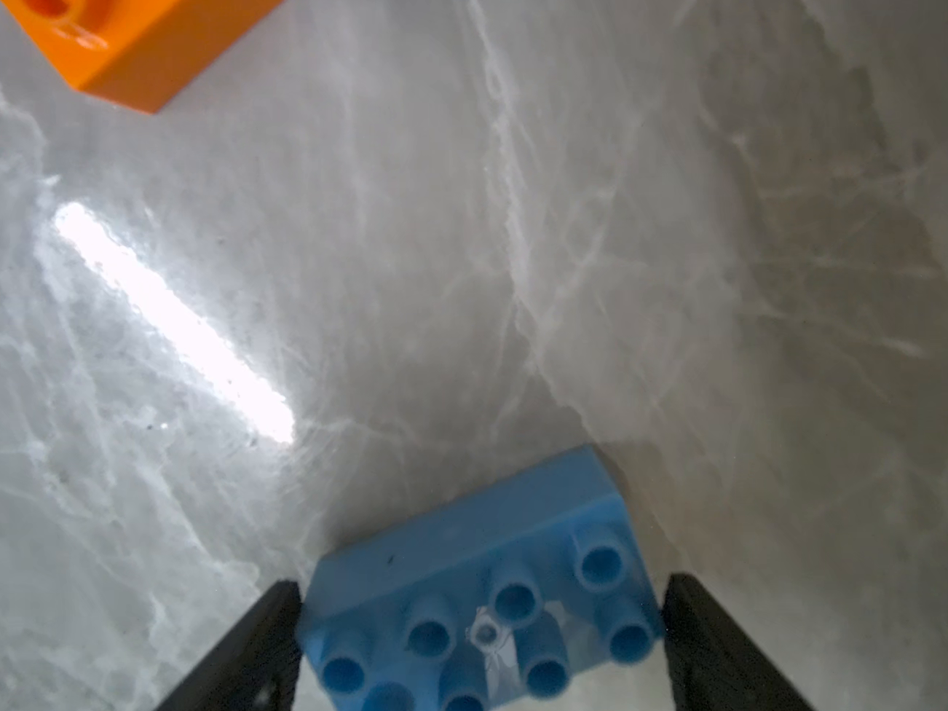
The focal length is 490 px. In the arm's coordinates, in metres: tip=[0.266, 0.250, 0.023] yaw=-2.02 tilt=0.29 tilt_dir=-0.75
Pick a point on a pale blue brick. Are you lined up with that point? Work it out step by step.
Pale blue brick: at (480, 620)
Spot straight below the gripper: (475, 608)
Offset right in the image ≈ 0.001 m
Offset up in the image ≈ 0.003 m
Image right, in the arm's axes = (cos(yaw), sin(yaw)) = (cos(-2.02), sin(-2.02)) = (-0.434, -0.901)
Image up, in the arm's axes = (-sin(yaw), cos(yaw)) = (0.901, -0.434)
Move = offset right · image right + offset up · image up = 0.001 · (-0.434, -0.901) + 0.003 · (0.901, -0.434) = (0.002, -0.002) m
Goal = tip + move = (0.266, 0.250) + (0.002, -0.002) = (0.268, 0.248) m
Distance to move = √(0.002² + (-0.002)²) = 0.003 m
Lined up (within 0.02 m)? 0.003 < 0.02, so yes
